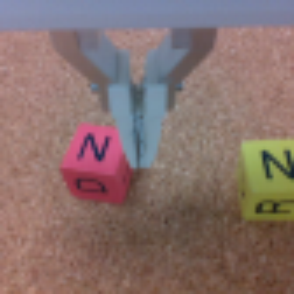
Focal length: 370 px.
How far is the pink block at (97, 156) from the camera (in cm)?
23.0
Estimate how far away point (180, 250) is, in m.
0.22
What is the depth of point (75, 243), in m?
0.22
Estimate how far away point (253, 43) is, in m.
0.33
